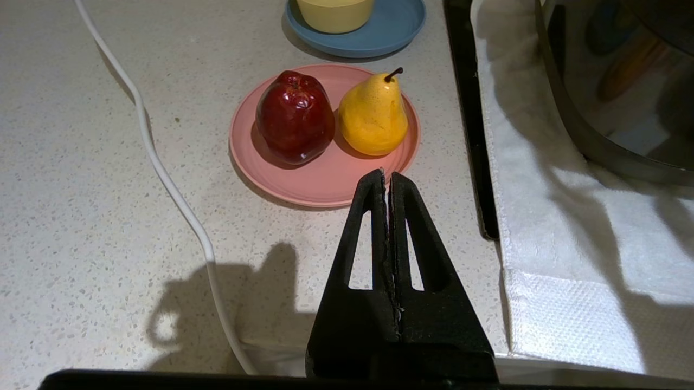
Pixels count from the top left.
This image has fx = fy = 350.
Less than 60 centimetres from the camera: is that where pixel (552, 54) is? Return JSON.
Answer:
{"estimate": true}
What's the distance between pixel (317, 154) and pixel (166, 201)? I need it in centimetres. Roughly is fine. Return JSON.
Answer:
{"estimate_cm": 15}
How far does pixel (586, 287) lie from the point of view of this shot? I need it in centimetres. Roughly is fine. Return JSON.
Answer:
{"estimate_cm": 29}
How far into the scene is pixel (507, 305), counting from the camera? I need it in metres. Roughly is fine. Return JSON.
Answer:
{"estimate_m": 0.28}
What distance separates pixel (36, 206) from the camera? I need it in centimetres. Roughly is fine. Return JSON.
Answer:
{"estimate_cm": 32}
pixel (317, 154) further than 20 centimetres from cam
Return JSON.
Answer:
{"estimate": true}
